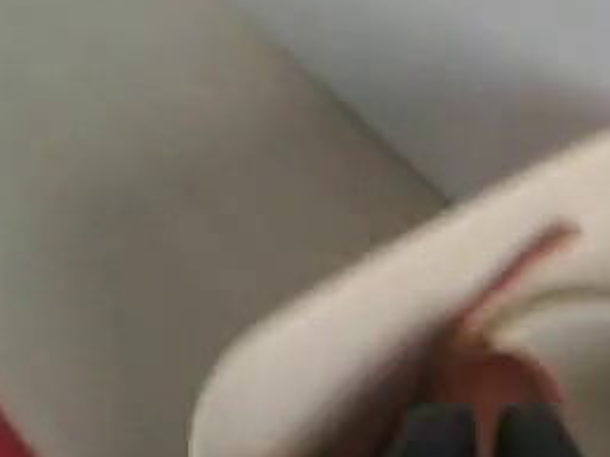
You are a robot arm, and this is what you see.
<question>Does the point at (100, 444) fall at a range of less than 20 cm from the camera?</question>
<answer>No</answer>
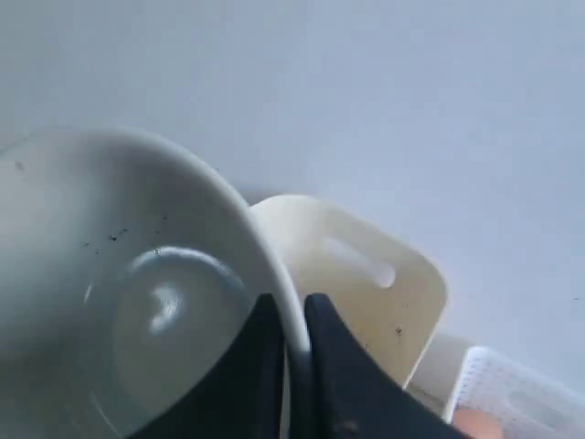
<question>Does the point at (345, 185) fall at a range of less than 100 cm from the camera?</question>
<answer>Yes</answer>
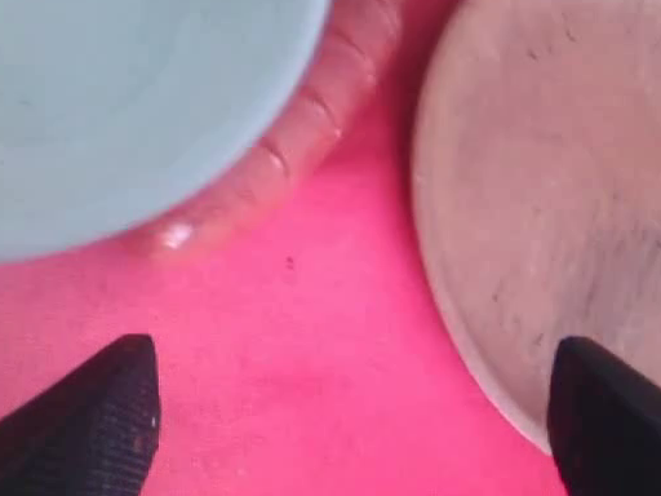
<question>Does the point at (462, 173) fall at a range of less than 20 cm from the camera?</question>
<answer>Yes</answer>
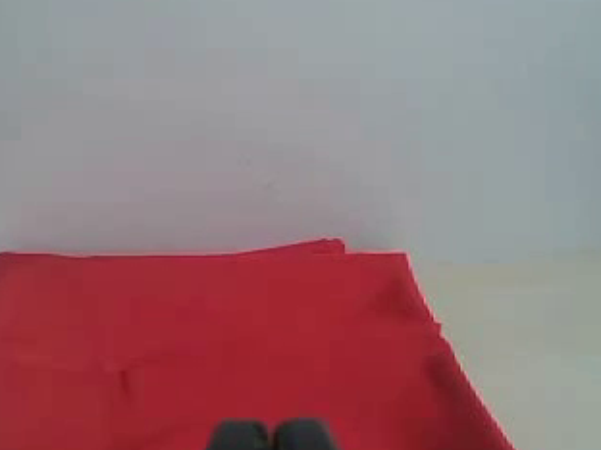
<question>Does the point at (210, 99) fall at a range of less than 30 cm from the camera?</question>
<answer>No</answer>
